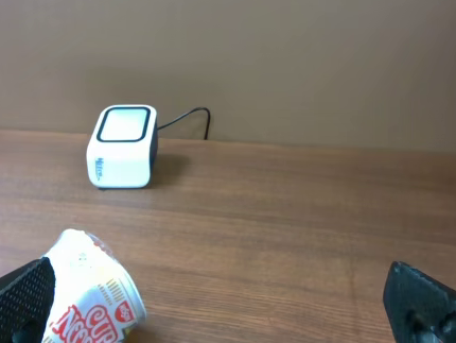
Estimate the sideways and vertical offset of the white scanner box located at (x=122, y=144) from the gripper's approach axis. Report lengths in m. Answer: Move the gripper 0.139 m to the left and 0.122 m down.
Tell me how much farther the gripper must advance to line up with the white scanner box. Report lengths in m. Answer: Roughly 0.369 m.
